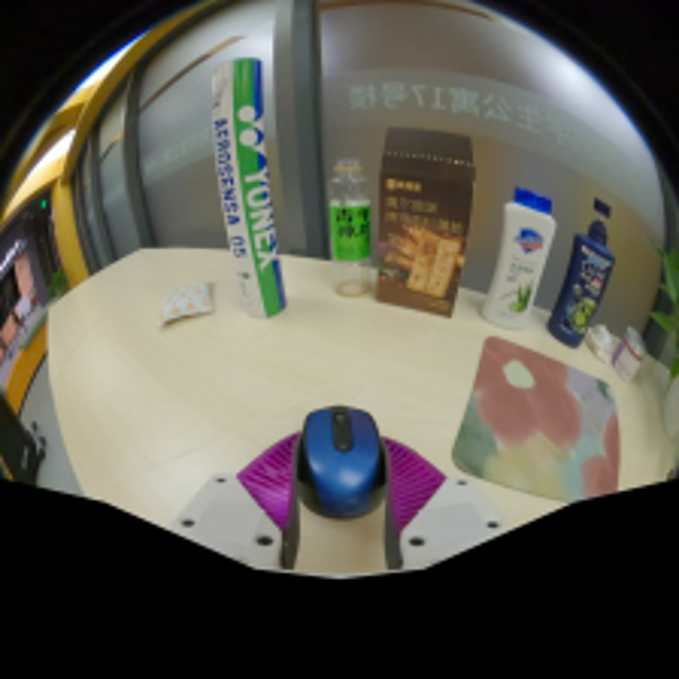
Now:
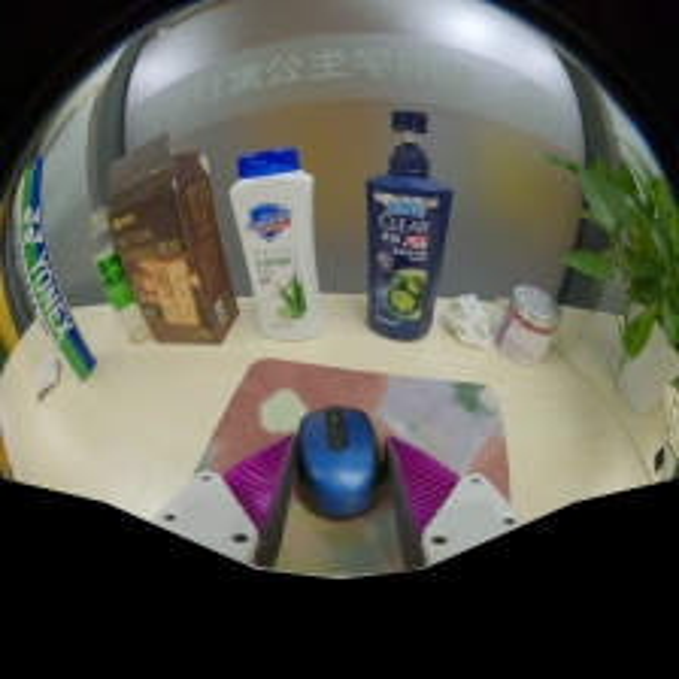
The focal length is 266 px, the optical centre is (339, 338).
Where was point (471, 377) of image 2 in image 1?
[603, 378]
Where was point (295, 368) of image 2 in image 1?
[517, 348]
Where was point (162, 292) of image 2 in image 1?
[420, 259]
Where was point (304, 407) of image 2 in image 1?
[530, 375]
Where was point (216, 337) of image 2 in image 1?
[449, 311]
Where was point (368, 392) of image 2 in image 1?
[560, 373]
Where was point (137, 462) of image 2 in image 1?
[395, 402]
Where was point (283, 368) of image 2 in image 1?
[509, 346]
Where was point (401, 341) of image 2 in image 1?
[567, 345]
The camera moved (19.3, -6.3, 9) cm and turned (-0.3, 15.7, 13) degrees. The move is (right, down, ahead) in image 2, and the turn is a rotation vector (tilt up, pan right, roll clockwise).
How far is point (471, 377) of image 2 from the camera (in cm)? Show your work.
Match in image 1: (603, 378)
Lens distortion: too large to triangulate
Depth by eye: about 25.0 cm
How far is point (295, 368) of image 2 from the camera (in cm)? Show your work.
Match in image 1: (517, 348)
Lens distortion: too large to triangulate
Depth by eye: about 26.6 cm
